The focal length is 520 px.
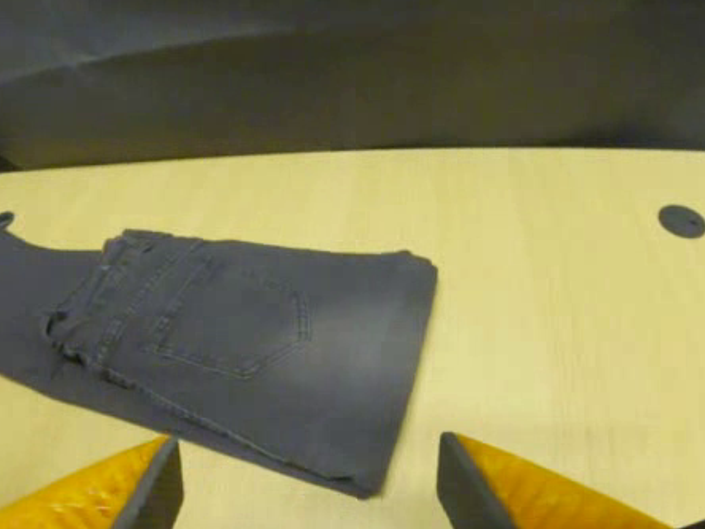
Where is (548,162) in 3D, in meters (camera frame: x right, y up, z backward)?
(0.228, 0.129, -0.545)

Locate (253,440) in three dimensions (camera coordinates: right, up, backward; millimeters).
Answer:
(-65, -138, -325)

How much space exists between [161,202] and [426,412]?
0.43 m

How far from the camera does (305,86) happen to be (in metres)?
0.53

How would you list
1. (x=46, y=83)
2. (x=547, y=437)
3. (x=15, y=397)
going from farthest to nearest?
(x=46, y=83), (x=15, y=397), (x=547, y=437)

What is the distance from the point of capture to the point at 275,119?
57.8 cm

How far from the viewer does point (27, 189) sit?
0.66 m

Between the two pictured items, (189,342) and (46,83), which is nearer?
(189,342)

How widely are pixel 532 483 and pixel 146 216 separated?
55.4 cm

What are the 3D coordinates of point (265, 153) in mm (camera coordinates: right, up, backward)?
(-109, 161, -628)

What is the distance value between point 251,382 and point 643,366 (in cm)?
29.5

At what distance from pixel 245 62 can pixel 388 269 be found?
1.002 feet

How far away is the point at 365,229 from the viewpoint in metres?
0.51

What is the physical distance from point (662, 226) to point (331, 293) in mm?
339

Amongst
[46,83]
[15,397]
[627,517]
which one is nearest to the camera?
[627,517]

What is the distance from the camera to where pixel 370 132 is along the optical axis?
22.89 inches

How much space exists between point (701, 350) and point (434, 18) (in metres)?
0.42

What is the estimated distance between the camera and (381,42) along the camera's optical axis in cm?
47.5

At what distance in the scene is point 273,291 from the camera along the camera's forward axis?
0.41 meters

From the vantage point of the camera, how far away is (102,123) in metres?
0.60

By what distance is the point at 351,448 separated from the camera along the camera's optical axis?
316mm

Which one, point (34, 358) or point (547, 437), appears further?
point (34, 358)
